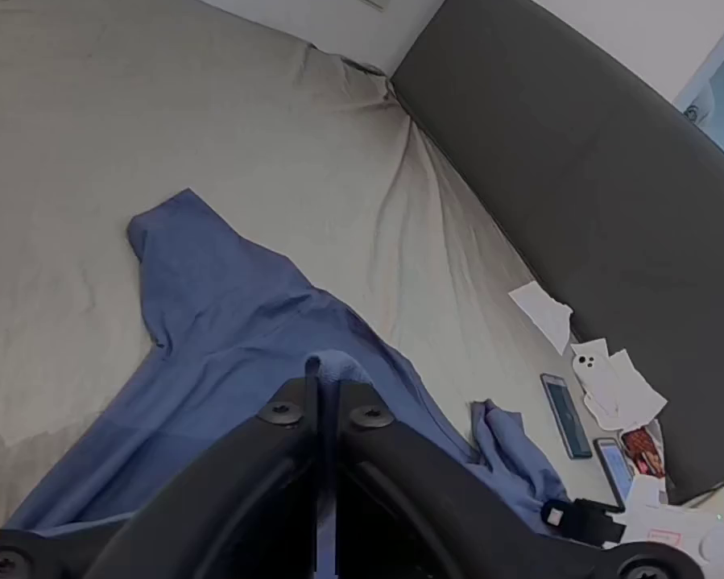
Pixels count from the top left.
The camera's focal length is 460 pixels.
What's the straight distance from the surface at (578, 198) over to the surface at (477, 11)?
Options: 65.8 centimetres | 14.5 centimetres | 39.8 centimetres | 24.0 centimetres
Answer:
65.8 centimetres
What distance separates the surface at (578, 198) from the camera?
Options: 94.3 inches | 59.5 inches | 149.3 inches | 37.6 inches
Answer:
37.6 inches
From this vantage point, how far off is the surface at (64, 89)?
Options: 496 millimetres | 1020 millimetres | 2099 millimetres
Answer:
496 millimetres
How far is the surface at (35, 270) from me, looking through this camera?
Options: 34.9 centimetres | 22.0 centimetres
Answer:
34.9 centimetres
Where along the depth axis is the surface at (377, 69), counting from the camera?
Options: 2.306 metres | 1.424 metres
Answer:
1.424 metres
